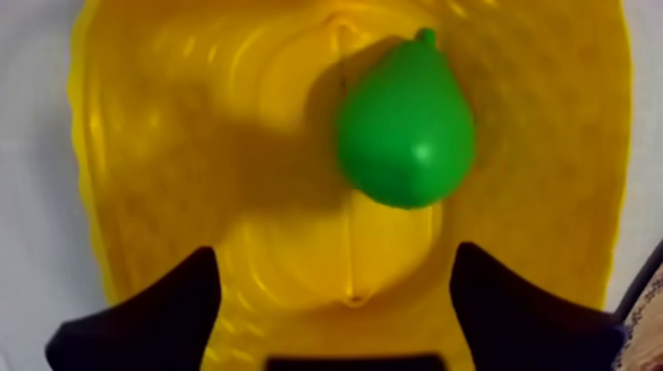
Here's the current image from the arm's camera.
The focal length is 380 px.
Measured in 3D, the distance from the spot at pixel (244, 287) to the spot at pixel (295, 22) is 155 millimetres.
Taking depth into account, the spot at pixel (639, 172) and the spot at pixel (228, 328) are 326 millimetres apart.
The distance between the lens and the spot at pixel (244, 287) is 223 millimetres.
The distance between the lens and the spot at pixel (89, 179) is 103 millimetres.
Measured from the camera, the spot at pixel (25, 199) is 208 millimetres away.
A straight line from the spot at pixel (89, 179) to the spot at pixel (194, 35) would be 78 millimetres long.
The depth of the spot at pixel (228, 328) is 229 millimetres.
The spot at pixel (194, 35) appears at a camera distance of 146 millimetres.
